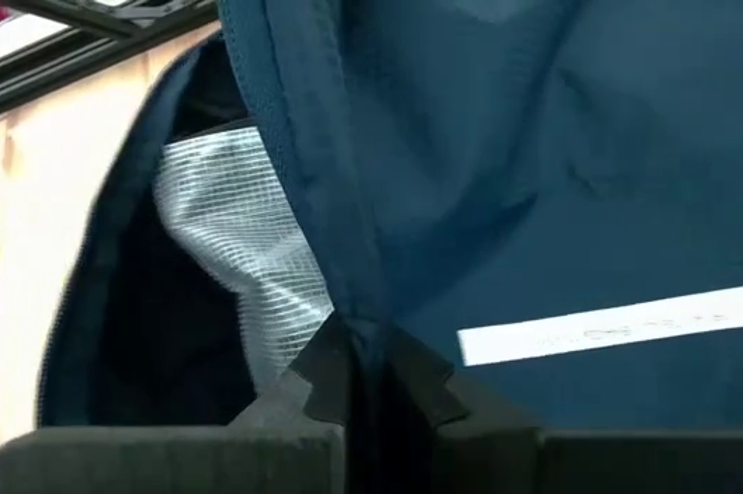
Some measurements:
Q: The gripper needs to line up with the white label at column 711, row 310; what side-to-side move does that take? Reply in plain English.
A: The side-to-side move that centers the gripper on the white label at column 711, row 310 is 127 mm right.
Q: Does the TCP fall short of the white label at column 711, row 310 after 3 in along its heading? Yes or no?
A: No
